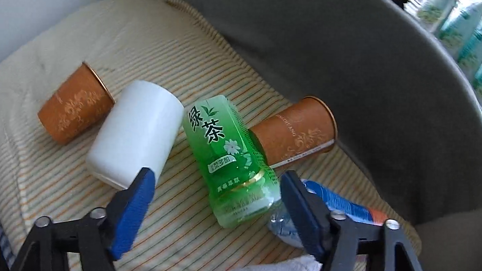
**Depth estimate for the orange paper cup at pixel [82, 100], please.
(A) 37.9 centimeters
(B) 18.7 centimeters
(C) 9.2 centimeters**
(B) 18.7 centimeters

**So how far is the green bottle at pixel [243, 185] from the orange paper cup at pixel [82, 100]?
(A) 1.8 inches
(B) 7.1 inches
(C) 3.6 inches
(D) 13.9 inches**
(B) 7.1 inches

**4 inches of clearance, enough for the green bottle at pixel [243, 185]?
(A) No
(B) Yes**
(B) Yes

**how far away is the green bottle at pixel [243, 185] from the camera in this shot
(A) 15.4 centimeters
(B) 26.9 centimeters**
(A) 15.4 centimeters

